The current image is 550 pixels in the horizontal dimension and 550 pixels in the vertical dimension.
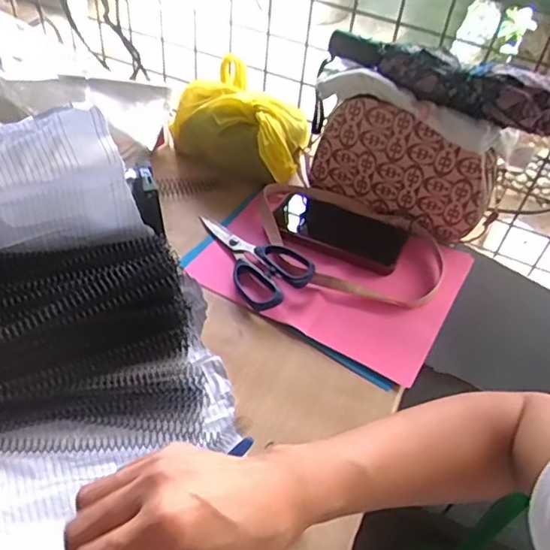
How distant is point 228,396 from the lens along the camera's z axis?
53.2 cm

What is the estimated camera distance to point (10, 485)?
0.458 metres

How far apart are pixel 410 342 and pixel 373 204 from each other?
0.197 meters

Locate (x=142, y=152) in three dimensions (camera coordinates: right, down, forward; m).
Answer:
(-0.161, -0.149, 0.676)

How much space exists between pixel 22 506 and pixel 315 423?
255 mm

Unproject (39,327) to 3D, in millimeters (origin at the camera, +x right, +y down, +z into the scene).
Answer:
(-218, 49, 515)

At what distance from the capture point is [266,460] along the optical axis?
31.4 cm

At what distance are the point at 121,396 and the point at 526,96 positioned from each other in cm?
51.4

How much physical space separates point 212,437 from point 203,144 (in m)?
0.412

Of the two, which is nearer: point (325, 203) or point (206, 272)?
point (206, 272)

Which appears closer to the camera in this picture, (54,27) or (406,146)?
(406,146)

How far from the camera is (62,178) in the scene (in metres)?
0.533

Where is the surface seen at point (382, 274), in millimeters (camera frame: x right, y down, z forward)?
(128, 0, 661)

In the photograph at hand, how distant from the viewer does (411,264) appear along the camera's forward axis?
0.668m

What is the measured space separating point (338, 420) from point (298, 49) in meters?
0.490

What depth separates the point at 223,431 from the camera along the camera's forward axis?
50.2 centimetres

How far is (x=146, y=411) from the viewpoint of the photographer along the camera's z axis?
504mm

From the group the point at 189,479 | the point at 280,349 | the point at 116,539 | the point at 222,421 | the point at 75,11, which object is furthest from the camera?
the point at 75,11

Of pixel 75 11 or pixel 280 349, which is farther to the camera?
pixel 75 11

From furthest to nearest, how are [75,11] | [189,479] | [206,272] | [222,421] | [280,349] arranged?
1. [75,11]
2. [206,272]
3. [280,349]
4. [222,421]
5. [189,479]

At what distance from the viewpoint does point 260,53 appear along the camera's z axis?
77.2 cm

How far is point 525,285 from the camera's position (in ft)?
2.655

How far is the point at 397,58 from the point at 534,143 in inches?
7.51
